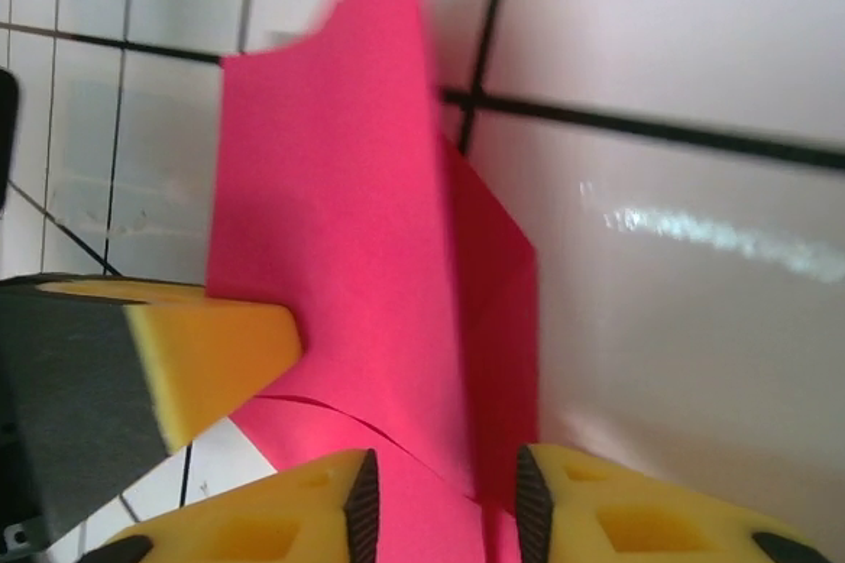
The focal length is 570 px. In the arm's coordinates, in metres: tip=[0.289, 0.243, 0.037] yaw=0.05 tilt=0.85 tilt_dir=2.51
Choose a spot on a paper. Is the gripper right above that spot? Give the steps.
Paper: at (356, 223)
Going straight down, the gripper lands at: (534, 443)
Offset right in the image ~ -0.040 m
Offset up in the image ~ 0.046 m
Image right, in the arm's axes = (cos(yaw), sin(yaw)) = (cos(0.05), sin(0.05)) = (0.999, 0.050)
Image up, in the arm's axes = (-sin(yaw), cos(yaw)) = (-0.050, 0.999)
Move = offset right * image right + offset up * image up = -0.040 * (0.999, 0.050) + 0.046 * (-0.050, 0.999) = (-0.042, 0.044) m
Target = tip + move = (0.289, 0.243) + (-0.042, 0.044) = (0.247, 0.287) m
Length of the move = sqrt((-0.042)**2 + 0.044**2) = 0.061 m
Lined up (within 0.02 m)? 0.061 >= 0.02, so no
